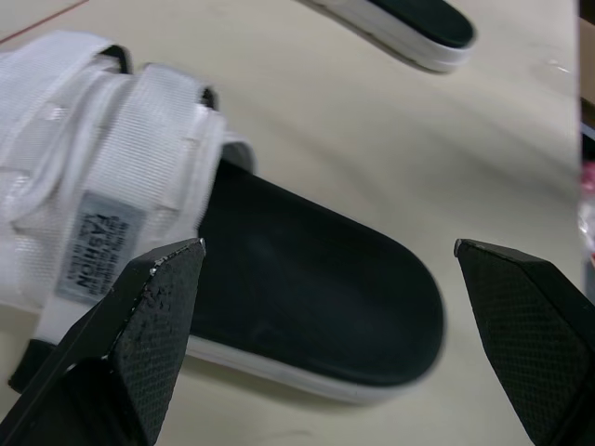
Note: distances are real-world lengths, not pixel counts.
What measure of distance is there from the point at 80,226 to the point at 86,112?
0.134 feet

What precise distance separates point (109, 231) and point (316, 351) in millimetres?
84

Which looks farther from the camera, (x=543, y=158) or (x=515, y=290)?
(x=543, y=158)

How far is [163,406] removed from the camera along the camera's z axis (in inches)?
2.83

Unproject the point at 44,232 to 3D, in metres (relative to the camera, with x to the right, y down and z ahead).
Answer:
(-0.080, 0.003, 0.114)

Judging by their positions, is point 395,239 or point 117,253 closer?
point 117,253

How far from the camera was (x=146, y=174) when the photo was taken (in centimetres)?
11.6

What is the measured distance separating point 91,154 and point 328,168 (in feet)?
0.457

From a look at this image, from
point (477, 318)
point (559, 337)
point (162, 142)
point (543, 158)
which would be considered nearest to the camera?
point (559, 337)

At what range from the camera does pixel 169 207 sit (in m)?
0.116

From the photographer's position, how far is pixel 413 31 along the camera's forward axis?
0.310 metres

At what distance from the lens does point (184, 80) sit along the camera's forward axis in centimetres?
14.3

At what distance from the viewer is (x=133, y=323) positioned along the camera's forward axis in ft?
0.202

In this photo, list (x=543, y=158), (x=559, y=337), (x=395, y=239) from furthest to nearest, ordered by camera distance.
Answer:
(x=543, y=158)
(x=395, y=239)
(x=559, y=337)

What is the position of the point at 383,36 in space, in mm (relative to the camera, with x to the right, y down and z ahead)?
(75, -164, 319)

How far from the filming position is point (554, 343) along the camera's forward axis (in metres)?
0.063

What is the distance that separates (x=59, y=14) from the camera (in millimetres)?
235

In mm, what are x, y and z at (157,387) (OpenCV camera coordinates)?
(-27, 31, 69)

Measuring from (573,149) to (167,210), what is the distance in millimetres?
373

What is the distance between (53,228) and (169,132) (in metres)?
0.048

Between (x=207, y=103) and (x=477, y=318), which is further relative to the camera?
(x=207, y=103)

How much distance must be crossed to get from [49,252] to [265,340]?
0.253 feet

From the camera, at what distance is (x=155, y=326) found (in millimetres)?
69
